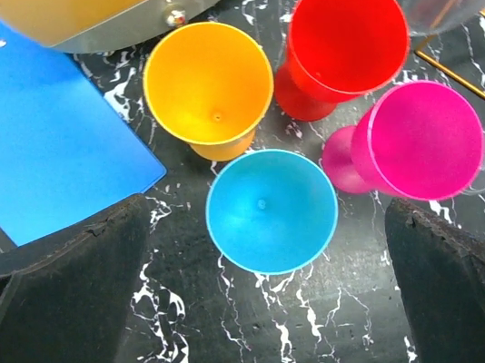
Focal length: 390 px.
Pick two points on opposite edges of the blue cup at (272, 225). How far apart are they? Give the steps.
Actual span: about 8.1 cm
Edges: (272, 150), (272, 274)
Span in pixels = 274 - 150 = 124 px
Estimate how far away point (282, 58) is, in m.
0.432
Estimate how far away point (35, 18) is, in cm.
27.8
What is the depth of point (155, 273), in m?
0.404
